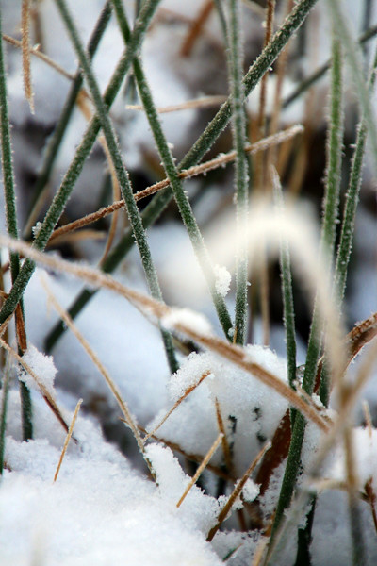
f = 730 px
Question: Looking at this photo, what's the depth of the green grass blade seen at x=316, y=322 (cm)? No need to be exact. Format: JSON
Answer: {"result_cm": 16}

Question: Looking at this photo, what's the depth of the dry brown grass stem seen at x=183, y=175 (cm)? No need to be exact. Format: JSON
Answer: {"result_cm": 18}

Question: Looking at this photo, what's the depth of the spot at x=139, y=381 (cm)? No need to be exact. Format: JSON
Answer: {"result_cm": 25}

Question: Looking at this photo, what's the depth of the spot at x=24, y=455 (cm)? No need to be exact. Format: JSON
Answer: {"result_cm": 19}

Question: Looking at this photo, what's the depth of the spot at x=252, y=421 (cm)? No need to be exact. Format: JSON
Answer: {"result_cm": 20}

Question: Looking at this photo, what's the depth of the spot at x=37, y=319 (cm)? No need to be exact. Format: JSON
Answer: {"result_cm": 25}

